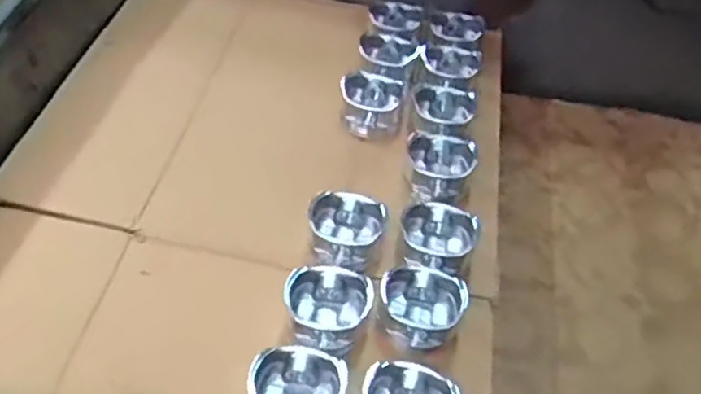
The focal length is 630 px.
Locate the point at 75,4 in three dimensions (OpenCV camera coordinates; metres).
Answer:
(-0.332, -0.232, 0.761)

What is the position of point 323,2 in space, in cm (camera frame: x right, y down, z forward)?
(-3.8, -27.0, 88.0)

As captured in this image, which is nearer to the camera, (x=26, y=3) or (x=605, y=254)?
(x=26, y=3)

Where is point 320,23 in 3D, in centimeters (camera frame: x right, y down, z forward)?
(-4.0, -23.5, 85.4)

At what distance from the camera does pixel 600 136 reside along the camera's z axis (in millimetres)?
912

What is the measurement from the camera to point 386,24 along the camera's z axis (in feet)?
2.743

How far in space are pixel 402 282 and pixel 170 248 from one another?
0.230 m

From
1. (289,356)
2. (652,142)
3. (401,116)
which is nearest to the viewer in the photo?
(289,356)

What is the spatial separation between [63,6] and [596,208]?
0.707 meters

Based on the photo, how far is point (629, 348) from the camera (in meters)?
0.698

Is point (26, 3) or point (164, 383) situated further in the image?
point (26, 3)

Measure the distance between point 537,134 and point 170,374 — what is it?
0.617m

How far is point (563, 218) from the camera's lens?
2.676 feet

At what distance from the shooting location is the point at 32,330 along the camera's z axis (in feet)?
1.847

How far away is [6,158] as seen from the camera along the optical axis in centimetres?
66.7

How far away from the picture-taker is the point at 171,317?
581mm

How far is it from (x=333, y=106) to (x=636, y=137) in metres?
0.450

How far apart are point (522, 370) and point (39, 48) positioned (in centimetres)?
63.2

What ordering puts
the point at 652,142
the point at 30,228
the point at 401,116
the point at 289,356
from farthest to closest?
the point at 652,142
the point at 401,116
the point at 30,228
the point at 289,356

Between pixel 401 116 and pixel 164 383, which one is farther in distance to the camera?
pixel 401 116

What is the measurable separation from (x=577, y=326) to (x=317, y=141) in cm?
36.6

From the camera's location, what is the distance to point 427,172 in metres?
0.658

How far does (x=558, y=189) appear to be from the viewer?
85.2 centimetres
